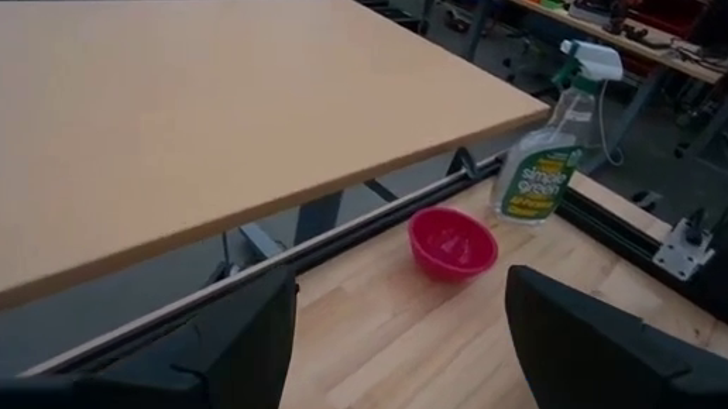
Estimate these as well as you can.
sensor-to-spot at 455,360 distance (centimetres):
49.8
the spot at 243,4 or the spot at 64,145 in front:
spot at 64,145
camera depth of the spot at 690,278 (centimetres):
66.9
farther one between the spot at 75,337 and the spot at 352,114:
spot at 352,114
the spot at 565,299 observed depth (centimetres):
8.5
